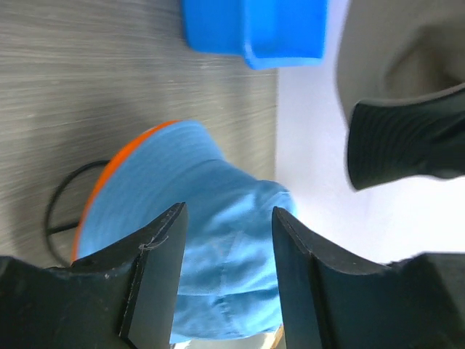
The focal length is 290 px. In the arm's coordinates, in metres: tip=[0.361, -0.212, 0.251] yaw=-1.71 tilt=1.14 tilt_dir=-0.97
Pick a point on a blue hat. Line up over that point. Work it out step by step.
Blue hat: pixel (175, 163)
Where the gripper would land: (17, 162)
Gap right in the image ≈ 0.074 m
Gap up in the image ≈ 0.001 m
Image right, in the arm's axes = (cos(yaw), sin(yaw)) = (cos(-1.71), sin(-1.71)) = (-0.139, -0.990)
Image up, in the arm's axes = (-sin(yaw), cos(yaw)) = (0.990, -0.139)
Move = gap right · image right + gap up · image up = 0.074 · (-0.139, -0.990) + 0.001 · (0.990, -0.139) = (-0.009, -0.073) m
Target = tip + move = (0.361, -0.212) + (-0.009, -0.073) = (0.352, -0.285) m
Distance to move = √((-0.009)² + (-0.073)²) = 0.074 m
Lined up to begin with (within 0.02 m)? 0.074 ≥ 0.02, so no
